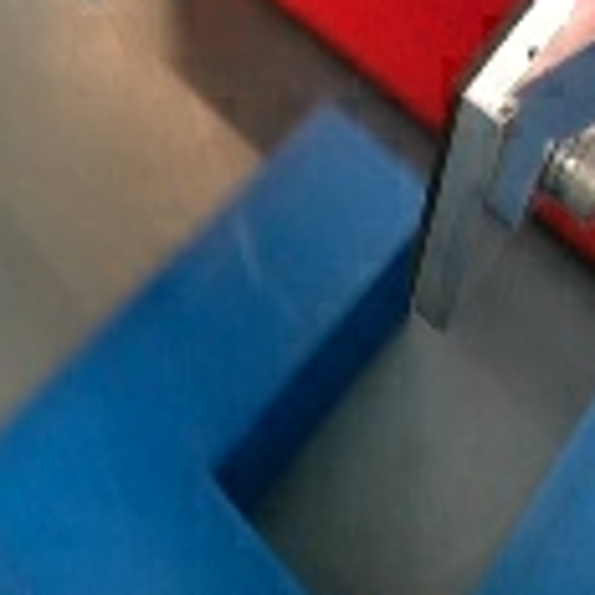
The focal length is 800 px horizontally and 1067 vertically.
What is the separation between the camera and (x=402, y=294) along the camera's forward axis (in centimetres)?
17.3

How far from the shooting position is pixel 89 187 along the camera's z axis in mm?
197

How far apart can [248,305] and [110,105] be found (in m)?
0.084

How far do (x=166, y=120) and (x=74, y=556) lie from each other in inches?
4.26

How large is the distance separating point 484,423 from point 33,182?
0.116 metres

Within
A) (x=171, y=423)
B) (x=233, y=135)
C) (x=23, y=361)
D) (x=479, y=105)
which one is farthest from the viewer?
(x=233, y=135)

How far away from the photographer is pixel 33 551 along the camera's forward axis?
0.407ft

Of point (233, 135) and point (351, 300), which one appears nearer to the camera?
point (351, 300)

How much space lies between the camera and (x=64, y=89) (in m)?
0.212

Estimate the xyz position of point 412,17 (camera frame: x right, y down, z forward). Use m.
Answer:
(0.028, -0.052, 0.199)

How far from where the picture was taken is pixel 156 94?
214mm

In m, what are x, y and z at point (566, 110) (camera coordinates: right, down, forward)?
(0.036, -0.019, 0.109)

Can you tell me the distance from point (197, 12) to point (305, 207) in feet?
0.297

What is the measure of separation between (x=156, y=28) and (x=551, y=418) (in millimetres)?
131

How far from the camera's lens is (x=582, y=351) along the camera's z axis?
188mm

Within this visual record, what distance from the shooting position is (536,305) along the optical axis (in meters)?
0.193

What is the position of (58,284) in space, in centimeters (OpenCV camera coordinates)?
(-5.6, -0.2, 18.4)

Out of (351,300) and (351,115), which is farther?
(351,115)

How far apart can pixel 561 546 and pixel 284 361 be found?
5.0cm

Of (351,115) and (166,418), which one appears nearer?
(166,418)

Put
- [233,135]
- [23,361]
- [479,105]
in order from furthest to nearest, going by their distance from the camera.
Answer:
1. [233,135]
2. [23,361]
3. [479,105]

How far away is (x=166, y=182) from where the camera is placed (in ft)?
0.657

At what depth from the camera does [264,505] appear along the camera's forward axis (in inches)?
6.46
